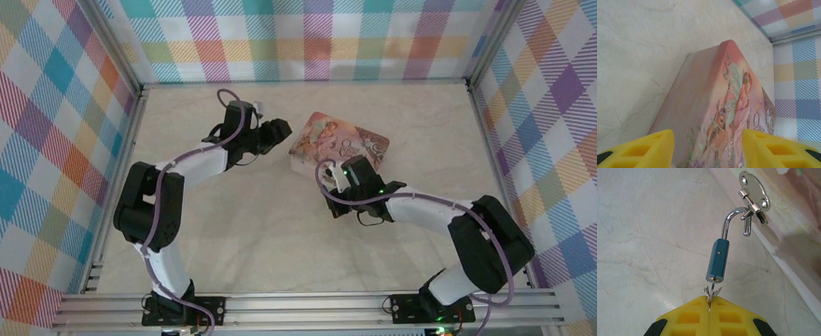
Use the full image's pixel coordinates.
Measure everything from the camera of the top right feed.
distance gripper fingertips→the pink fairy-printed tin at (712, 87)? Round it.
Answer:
3 inches
